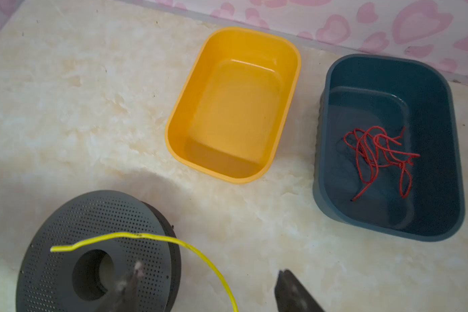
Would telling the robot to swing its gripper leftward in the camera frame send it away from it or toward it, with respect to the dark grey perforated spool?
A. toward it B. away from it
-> A. toward it
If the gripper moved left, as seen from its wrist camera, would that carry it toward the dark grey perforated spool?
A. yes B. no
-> A. yes
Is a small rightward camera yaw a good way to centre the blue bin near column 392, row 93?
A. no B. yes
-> B. yes
